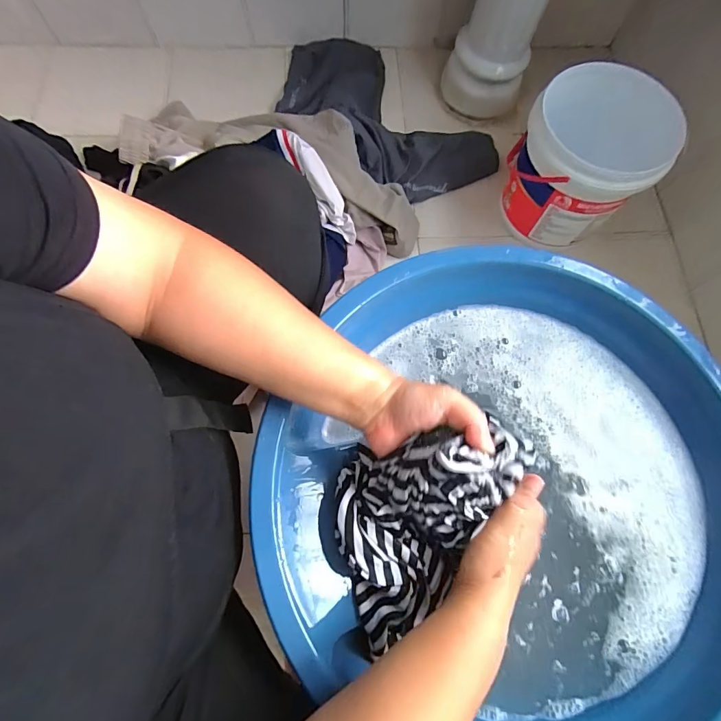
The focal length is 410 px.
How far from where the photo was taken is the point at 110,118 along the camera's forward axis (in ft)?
4.073

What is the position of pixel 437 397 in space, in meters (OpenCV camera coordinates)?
(0.059, 0.028, 0.313)

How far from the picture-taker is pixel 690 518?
42.5 cm

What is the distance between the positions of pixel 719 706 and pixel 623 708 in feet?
0.235

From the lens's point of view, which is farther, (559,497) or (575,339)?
(575,339)

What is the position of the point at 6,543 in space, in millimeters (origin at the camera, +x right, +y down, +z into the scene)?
(-143, 74, 165)

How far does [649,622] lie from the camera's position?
1.300ft

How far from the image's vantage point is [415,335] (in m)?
0.494

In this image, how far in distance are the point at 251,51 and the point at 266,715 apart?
1382mm

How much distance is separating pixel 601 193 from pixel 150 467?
0.844 m

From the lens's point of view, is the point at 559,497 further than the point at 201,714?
Yes

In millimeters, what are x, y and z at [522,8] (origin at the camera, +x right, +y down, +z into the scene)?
(358, -779, 905)

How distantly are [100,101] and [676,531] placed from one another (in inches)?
64.39

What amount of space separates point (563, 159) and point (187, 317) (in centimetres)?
82.3

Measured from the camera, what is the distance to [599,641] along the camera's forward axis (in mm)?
395

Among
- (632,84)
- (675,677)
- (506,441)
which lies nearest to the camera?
(506,441)

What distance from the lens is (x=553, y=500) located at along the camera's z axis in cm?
43.2

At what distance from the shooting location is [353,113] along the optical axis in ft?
3.155

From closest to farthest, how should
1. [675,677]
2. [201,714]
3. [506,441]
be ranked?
1. [506,441]
2. [201,714]
3. [675,677]

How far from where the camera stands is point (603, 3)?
1.020 metres

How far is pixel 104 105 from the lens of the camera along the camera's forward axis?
121.2 centimetres

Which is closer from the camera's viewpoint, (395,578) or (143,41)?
(395,578)

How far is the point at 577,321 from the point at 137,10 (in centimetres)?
129.2
